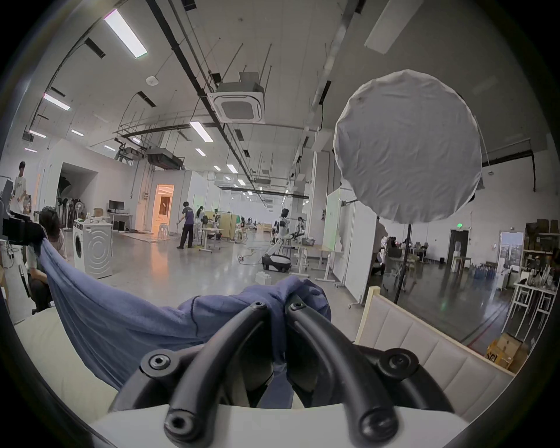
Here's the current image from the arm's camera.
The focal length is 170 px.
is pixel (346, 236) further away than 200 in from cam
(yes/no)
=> No.
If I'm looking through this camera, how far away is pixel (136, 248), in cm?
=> 357.2 cm.
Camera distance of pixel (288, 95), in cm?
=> 388.1 cm.
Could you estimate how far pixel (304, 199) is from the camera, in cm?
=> 669.3 cm.
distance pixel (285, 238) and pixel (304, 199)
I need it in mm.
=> 3276 mm.
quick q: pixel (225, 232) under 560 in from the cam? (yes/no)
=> Yes.
